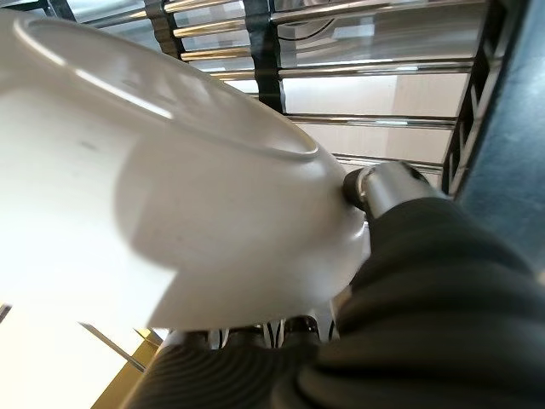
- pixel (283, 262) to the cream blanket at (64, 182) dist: Can't see any cream blanket
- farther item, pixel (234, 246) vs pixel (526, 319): Pixel (234, 246)
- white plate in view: Yes
